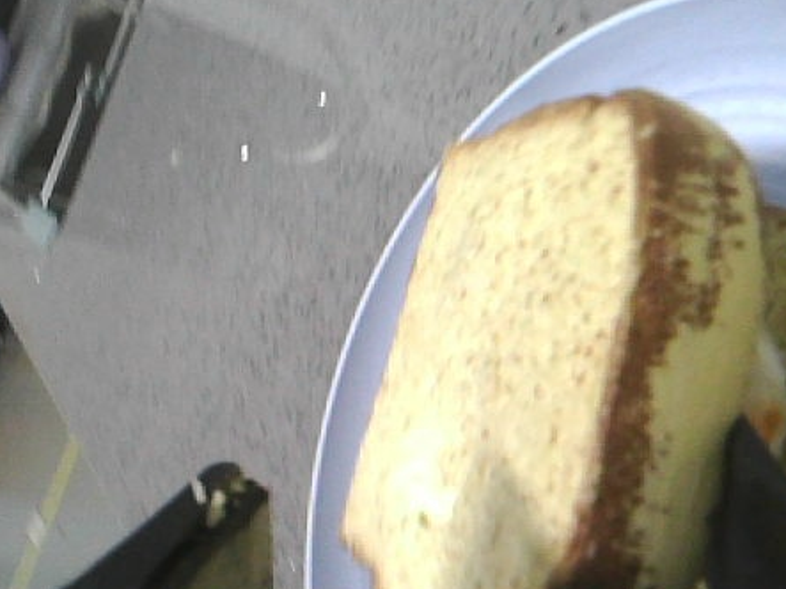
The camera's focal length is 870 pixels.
### sideways + vertical offset from gripper axis to the bread located at column 534, row 483
Report lengths in cm.
0.7 right, then 0.5 up

